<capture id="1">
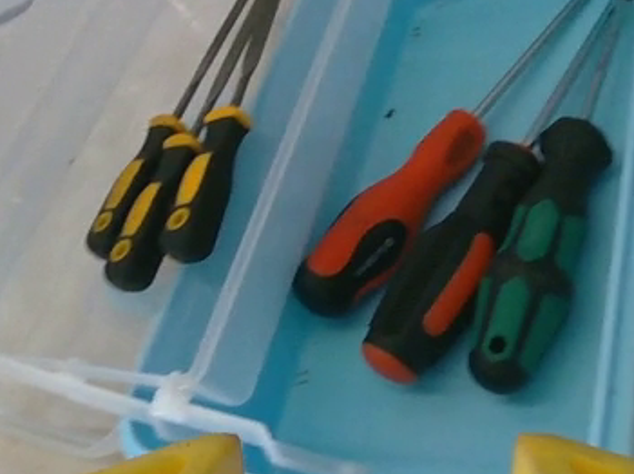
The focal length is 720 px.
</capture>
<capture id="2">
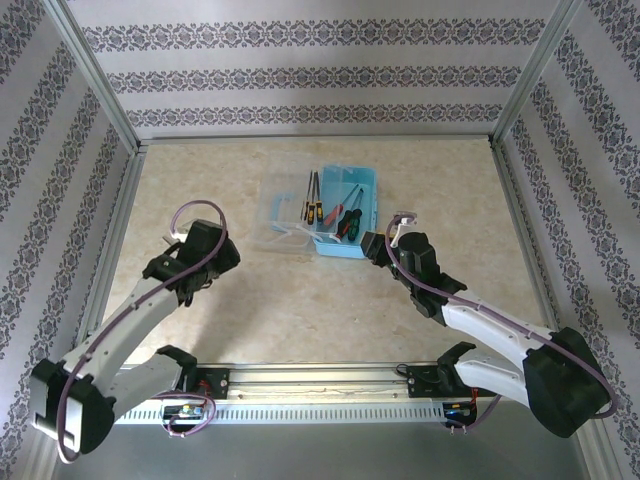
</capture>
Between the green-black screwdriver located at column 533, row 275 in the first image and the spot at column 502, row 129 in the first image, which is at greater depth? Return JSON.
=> {"estimate": "spot at column 502, row 129 in the first image"}
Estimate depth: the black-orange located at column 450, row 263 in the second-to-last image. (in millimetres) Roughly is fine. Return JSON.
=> {"estimate_mm": 243}
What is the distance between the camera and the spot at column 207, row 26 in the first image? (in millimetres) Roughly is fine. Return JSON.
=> {"estimate_mm": 490}
